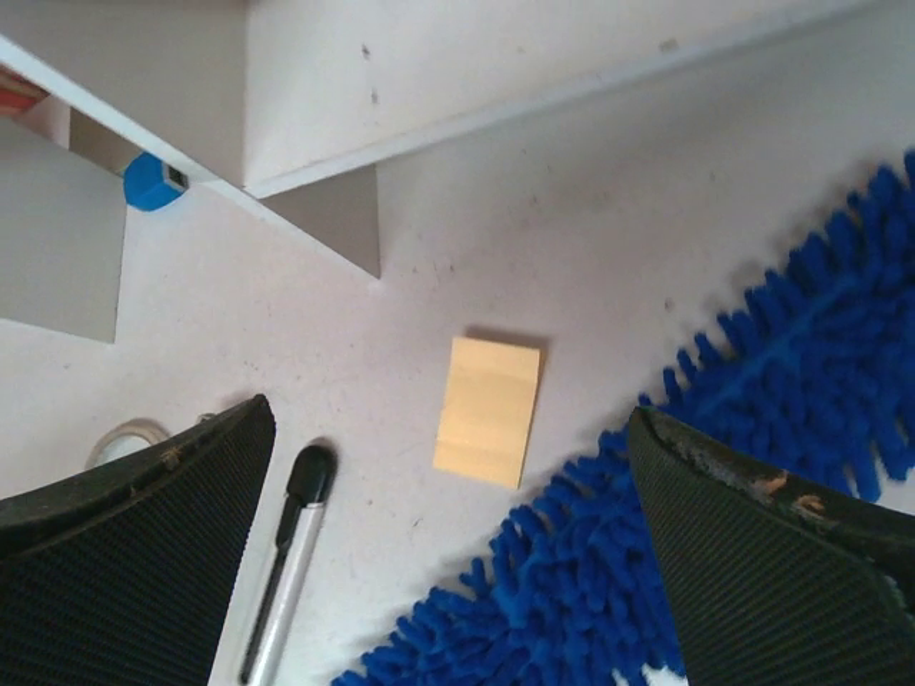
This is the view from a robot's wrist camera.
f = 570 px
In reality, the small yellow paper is 1.9 inches wide.
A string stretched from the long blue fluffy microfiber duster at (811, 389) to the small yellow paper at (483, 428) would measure 6.1 inches.
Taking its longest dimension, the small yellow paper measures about 2.9 inches.
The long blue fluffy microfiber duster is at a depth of 8.9 inches.
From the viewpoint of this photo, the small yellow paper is 12.2 inches away.
